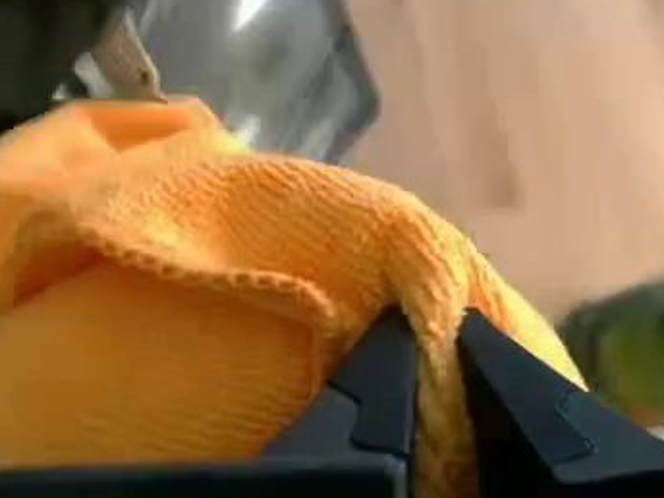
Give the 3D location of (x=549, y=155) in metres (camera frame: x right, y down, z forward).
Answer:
(0.119, -0.051, 0.333)

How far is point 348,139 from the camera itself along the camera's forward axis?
0.302 m

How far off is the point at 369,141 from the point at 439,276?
21.7cm

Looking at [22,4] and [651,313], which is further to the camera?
[651,313]

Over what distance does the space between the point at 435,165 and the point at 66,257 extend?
219 millimetres

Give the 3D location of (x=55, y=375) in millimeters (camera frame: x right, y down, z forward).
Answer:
(-49, 22, 116)

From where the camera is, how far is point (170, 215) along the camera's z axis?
116 mm

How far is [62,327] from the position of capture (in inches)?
4.62

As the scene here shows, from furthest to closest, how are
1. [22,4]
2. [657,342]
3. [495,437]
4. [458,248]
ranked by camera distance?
[657,342]
[22,4]
[458,248]
[495,437]

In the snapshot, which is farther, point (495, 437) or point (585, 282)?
point (585, 282)

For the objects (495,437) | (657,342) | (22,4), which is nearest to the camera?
(495,437)

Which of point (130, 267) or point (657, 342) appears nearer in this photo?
point (130, 267)

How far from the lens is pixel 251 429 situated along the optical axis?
101mm

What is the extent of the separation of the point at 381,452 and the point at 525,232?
271 millimetres

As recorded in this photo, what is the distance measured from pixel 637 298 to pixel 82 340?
0.227 meters

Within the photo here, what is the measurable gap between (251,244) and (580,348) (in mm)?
221

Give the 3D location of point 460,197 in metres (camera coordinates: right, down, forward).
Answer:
(0.065, -0.026, 0.309)

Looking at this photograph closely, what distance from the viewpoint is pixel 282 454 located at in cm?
6.1

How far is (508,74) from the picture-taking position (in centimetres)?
34.3

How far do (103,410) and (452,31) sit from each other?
29.4 centimetres

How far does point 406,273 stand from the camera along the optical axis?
0.097 meters

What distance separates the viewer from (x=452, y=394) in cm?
8.5

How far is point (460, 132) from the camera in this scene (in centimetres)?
32.1
